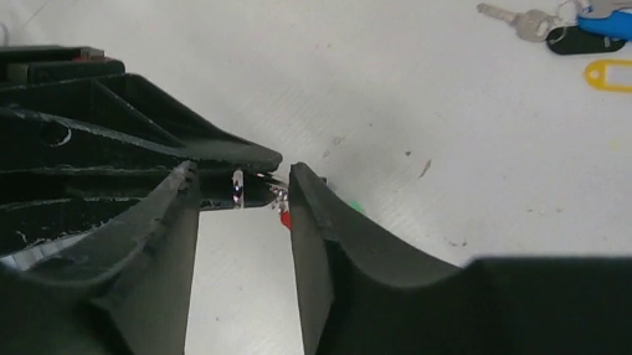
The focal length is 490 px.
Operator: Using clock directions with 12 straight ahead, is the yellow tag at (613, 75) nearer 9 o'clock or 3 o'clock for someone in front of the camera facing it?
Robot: 9 o'clock
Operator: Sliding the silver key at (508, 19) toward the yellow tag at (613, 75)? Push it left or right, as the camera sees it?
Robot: right
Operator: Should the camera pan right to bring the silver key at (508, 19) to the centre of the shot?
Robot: yes
